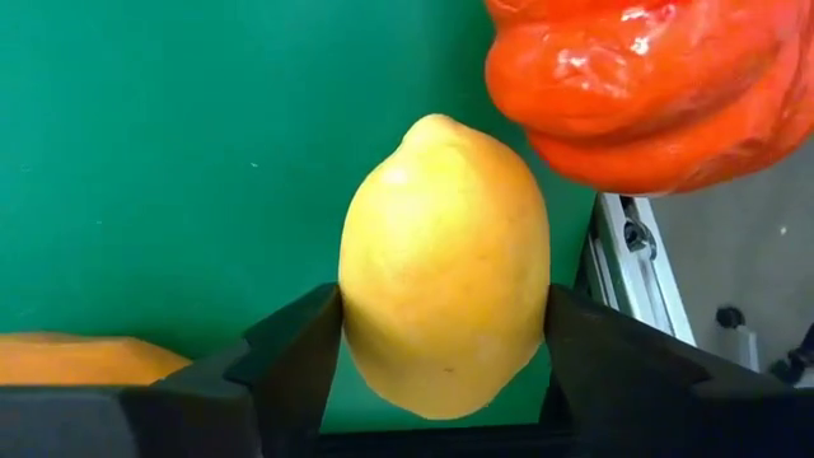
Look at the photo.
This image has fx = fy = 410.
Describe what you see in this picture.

A dark gripper is around a yellow lemon over a green surface, with a shiny red-orange pepper-like object at the upper right and part of an orange object at the lower left.

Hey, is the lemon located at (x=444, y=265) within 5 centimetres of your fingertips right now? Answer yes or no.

yes

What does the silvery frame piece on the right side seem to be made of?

It seems to be made of metal.

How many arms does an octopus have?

Eight arms

